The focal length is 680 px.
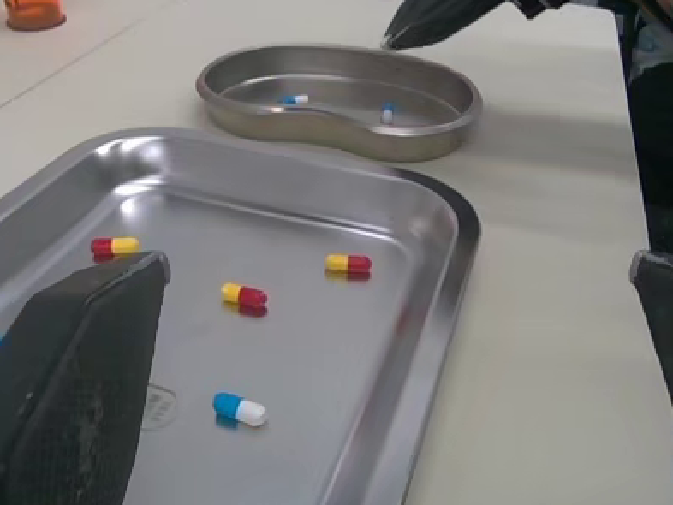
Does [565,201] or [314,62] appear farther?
[314,62]

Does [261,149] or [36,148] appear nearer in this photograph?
[261,149]

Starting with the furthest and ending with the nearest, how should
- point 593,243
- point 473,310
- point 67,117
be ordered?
point 67,117, point 593,243, point 473,310

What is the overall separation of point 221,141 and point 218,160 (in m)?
0.010

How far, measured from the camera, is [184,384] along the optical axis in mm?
254

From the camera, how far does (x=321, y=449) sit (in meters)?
0.233

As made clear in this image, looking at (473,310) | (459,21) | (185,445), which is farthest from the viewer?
(459,21)

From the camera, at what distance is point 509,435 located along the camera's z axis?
23.9 centimetres

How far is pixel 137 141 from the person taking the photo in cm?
35.4

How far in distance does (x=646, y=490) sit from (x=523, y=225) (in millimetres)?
149

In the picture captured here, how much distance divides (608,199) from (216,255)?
0.210 meters

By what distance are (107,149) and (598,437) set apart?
26.4 cm

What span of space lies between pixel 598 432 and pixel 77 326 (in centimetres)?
21.4

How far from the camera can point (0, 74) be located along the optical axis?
0.479 meters

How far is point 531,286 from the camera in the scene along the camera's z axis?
303 millimetres

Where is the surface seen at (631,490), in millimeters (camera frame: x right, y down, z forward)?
(96, 78, 223)

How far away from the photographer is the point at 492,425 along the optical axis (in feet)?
0.796

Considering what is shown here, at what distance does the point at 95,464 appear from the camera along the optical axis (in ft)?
0.244

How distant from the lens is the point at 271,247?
321 millimetres

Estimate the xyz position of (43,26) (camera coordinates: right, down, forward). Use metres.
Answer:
(-0.242, -0.187, 0.549)

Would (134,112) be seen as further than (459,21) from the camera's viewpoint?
Yes

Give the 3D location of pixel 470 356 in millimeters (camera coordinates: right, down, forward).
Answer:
(53, 41, 269)

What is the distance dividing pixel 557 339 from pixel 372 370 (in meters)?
0.078
